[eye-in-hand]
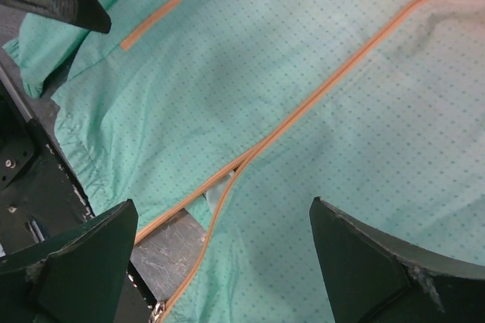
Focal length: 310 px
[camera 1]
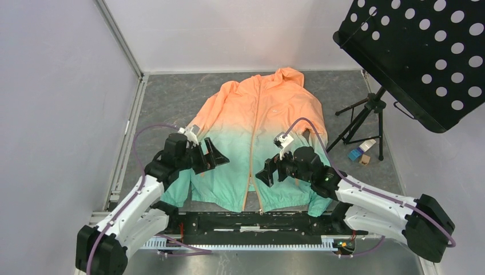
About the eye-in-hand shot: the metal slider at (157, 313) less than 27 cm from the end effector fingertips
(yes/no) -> yes
